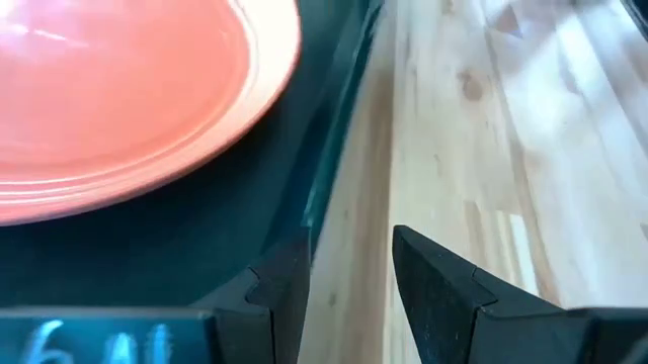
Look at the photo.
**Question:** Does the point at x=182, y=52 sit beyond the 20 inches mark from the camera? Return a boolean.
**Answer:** false

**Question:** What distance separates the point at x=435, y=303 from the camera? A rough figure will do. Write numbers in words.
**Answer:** three inches

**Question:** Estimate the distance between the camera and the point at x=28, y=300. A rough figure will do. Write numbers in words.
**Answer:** five inches

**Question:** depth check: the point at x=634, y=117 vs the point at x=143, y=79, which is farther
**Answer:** the point at x=634, y=117

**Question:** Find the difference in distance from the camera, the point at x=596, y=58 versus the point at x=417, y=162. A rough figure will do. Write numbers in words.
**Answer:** five inches

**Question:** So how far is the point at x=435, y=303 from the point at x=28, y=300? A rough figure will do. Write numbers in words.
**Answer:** six inches

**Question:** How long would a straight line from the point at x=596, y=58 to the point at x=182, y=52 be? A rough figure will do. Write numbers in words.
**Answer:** sixteen inches

